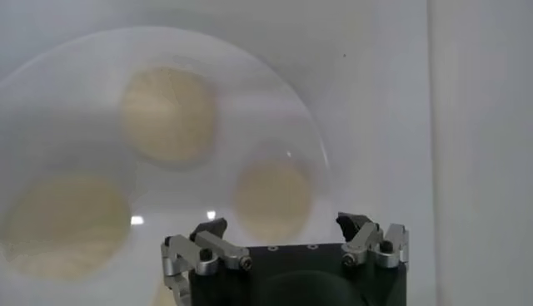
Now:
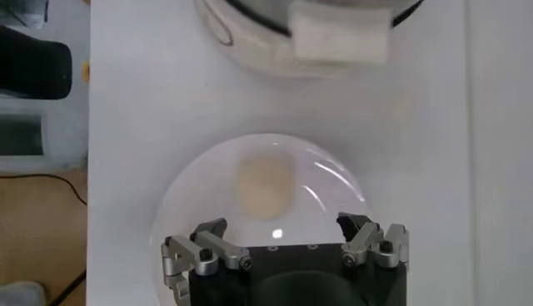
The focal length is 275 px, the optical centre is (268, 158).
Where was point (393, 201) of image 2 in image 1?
[351, 141]
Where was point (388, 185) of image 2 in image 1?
[345, 121]
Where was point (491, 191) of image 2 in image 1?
[450, 132]
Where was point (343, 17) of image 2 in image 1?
out of view
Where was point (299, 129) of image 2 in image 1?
[229, 35]
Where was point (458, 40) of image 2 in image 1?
out of view
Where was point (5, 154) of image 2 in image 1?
out of view
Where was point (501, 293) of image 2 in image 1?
[458, 243]
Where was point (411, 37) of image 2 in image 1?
out of view
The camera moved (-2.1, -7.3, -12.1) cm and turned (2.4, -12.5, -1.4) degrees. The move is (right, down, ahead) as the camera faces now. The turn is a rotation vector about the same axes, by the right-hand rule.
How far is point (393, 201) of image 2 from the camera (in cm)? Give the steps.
Match in image 1: (351, 141)
Lens distortion: small
With the camera's turn undone = (351, 141) rotated by (-2.4, 12.5, 1.4) degrees = (422, 155)
Shift in y = 155 - 201 = -46 px
Pixels from centre = 155 - 158 = -3 px
Depth = (focal length * move down - pixels from centre * move ahead) / shift = (275 * (-7.3) - (-3) * (-12.1)) / (-46) = (-2007.5 - 36.3) / (-46) = -2043.8 / (-46) = 44.4 cm
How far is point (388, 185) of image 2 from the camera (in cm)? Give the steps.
Match in image 1: (345, 121)
Lens distortion: small
With the camera's turn undone = (345, 121) rotated by (-2.4, 12.5, 1.4) degrees = (415, 133)
Shift in y = 133 - 185 = -52 px
Pixels from centre = 133 - 158 = -25 px
Depth = (focal length * move down - pixels from centre * move ahead) / shift = (275 * (-7.3) - (-25) * (-12.1)) / (-52) = (-2007.5 - 302.5) / (-52) = -2310 / (-52) = 44.4 cm
